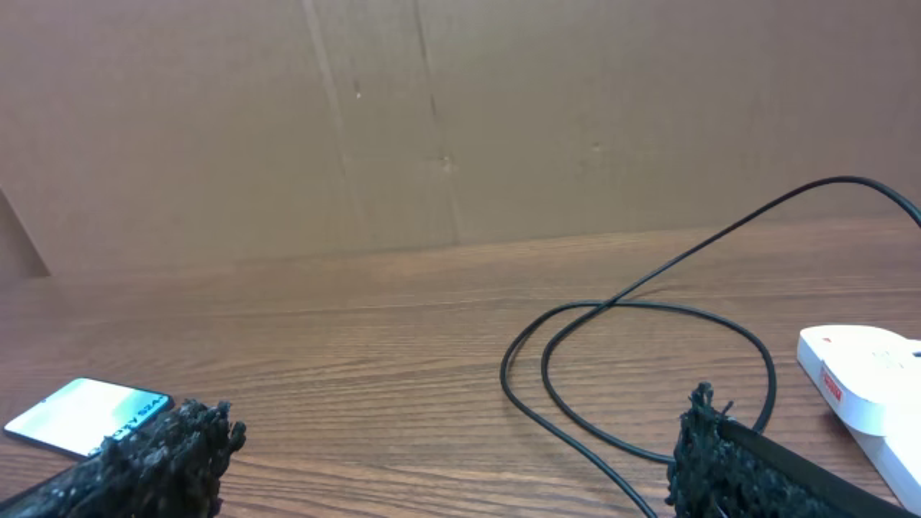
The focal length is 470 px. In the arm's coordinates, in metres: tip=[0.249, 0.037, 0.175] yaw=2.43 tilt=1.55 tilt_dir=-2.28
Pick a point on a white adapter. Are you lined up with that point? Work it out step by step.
White adapter: pixel (858, 360)
Going straight down, the gripper lands: below the picture
Error right in the picture ~ 0.218 m
Error up in the picture ~ 0.153 m
Picture right, in the arm's axes = (cos(yaw), sin(yaw)) = (cos(2.43), sin(2.43)) = (-0.757, 0.653)
Picture up, in the arm's axes = (-sin(yaw), cos(yaw)) = (-0.653, -0.757)
Move = error right * picture right + error up * picture up = 0.218 * (-0.757, 0.653) + 0.153 * (-0.653, -0.757) = (-0.265, 0.027) m
Target = tip + move = (0.249, 0.037) + (-0.265, 0.027) = (-0.016, 0.064) m
Distance to move = sqrt((-0.265)**2 + 0.027**2) = 0.266 m
Lined up (within 0.02 m)? 0.266 >= 0.02, so no
